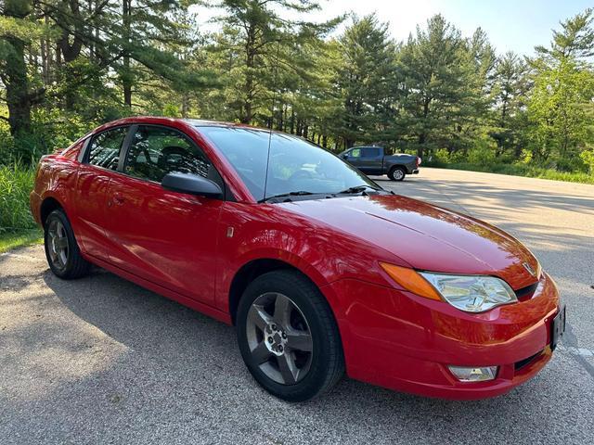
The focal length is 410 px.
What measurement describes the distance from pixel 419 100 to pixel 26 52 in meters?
39.6

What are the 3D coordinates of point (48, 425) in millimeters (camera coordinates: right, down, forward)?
(-1245, 1017, 2035)

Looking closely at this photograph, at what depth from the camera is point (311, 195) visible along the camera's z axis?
2734 mm

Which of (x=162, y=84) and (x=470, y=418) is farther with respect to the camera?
(x=162, y=84)

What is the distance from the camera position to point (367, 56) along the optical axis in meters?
41.4

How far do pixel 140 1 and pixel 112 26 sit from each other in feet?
10.7

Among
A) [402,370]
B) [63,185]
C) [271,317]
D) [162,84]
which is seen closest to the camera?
[402,370]

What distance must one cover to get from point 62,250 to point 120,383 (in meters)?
2.11

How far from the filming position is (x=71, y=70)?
1238 centimetres

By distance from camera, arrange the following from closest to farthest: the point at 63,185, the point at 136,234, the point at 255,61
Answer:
the point at 136,234 → the point at 63,185 → the point at 255,61

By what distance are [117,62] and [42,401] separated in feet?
39.7

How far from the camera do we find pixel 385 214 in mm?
2492

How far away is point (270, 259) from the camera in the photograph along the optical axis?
230 centimetres

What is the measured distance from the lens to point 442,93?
4250 centimetres

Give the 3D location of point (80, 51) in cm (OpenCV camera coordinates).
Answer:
(-742, -586, 1388)

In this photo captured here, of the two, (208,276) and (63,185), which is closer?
(208,276)

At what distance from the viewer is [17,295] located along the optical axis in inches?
144

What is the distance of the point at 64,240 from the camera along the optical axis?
3902 mm

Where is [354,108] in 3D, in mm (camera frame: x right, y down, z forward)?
(6323, -12697, 44938)

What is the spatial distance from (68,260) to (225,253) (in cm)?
224

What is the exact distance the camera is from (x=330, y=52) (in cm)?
2475

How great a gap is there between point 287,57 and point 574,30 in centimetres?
3631

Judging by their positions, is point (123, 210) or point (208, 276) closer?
point (208, 276)
